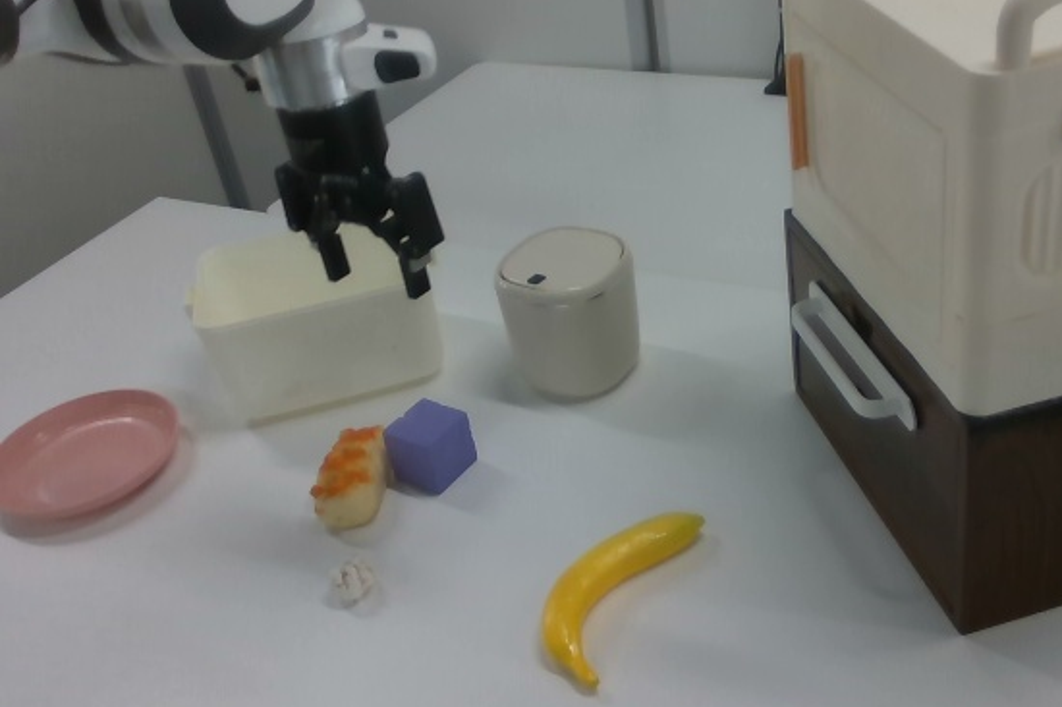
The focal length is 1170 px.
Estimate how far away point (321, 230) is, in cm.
95.5
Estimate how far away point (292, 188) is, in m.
0.95
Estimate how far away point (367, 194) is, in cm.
90.1
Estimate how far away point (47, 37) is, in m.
0.77
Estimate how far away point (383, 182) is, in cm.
89.5
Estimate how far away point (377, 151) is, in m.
0.89
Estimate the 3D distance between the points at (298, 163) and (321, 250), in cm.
10.2
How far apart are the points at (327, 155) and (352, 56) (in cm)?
7.7
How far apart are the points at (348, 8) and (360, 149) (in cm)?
10.3
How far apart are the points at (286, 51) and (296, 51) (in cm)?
0.7
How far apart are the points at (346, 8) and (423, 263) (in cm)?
20.2
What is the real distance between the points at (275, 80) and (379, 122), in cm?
8.5
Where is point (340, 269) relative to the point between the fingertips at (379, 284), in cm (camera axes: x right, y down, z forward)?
-3.7, -1.4, 2.0
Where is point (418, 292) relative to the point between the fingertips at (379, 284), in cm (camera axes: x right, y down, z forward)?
3.8, 0.8, -3.5
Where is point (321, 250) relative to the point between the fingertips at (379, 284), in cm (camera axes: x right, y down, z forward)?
-4.8, -2.9, 0.1
